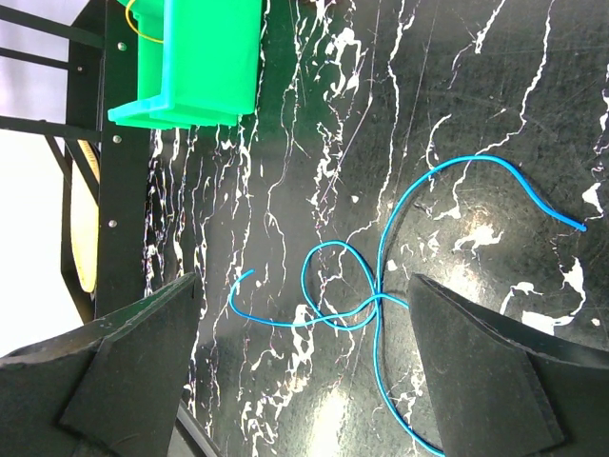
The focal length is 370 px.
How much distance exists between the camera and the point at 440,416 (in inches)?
4.45

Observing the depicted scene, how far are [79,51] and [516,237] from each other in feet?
2.234

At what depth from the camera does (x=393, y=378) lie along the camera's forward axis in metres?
0.222

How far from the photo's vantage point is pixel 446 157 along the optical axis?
19.3 cm

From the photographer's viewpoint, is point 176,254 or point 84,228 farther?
point 84,228

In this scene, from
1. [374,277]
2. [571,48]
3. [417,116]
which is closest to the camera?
[571,48]

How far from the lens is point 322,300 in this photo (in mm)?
263

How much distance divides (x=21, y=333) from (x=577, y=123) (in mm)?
843

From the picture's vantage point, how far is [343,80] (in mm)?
241

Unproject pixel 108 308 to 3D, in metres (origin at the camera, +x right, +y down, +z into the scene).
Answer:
(-0.238, 0.091, 0.439)

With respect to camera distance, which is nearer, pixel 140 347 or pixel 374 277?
pixel 140 347

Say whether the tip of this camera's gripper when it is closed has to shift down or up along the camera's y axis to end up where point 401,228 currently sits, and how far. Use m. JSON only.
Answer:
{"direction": "up", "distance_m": 0.022}

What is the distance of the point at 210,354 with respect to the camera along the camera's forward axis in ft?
1.259

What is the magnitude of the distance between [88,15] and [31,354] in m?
0.563

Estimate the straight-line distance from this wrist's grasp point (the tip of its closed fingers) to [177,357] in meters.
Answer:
0.054

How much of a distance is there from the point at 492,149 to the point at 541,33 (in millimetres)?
51

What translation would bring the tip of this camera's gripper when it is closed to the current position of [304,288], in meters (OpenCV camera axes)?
(-0.001, 0.021, 0.126)

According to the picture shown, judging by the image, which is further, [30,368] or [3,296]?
[3,296]

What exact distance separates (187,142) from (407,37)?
0.889 feet

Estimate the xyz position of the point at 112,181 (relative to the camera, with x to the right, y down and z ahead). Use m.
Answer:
(-0.216, -0.057, 0.409)

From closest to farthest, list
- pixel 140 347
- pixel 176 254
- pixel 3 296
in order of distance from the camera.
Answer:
pixel 140 347
pixel 176 254
pixel 3 296

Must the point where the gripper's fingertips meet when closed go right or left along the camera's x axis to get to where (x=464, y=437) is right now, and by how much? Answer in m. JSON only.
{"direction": "right", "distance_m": 0.042}

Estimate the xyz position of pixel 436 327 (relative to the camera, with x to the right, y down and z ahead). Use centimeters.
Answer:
(4.0, 2.9, 11.6)

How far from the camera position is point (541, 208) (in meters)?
0.162

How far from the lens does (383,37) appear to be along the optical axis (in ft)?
0.715

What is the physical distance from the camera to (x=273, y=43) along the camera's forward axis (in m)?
0.291

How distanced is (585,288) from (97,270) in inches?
17.54
